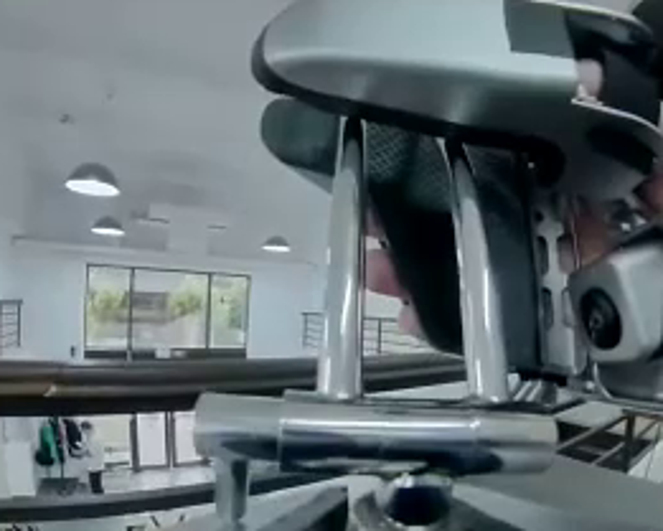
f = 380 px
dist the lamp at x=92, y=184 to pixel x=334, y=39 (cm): 417
